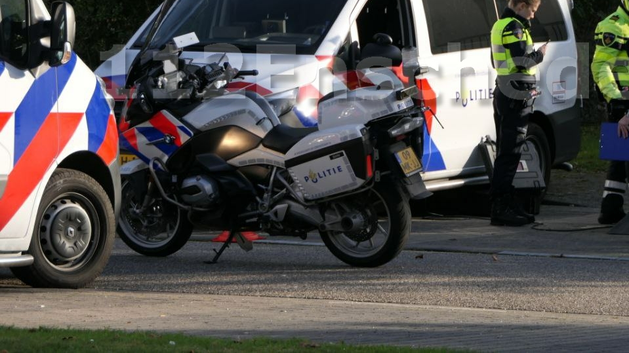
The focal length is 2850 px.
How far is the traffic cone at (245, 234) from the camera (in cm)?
1921.9
